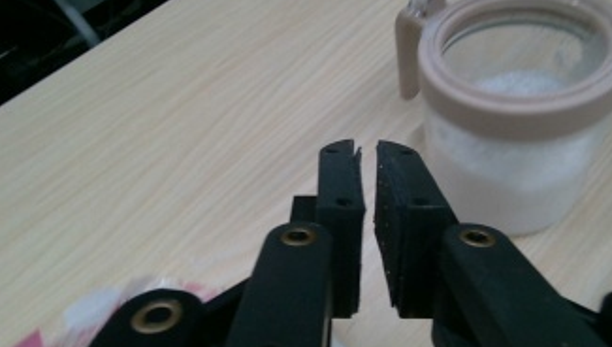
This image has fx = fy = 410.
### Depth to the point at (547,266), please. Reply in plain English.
From the viewpoint of this photo, the point at (547,266) is 7.4 inches away.

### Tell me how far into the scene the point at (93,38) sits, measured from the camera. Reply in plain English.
The z-distance from the camera to the point at (93,38) is 60.8 inches.

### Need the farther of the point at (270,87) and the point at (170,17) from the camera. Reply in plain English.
Out of the point at (270,87) and the point at (170,17), the one further from the camera is the point at (170,17).

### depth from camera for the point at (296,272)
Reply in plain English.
The distance between the lens and the point at (296,272) is 2.6 inches.

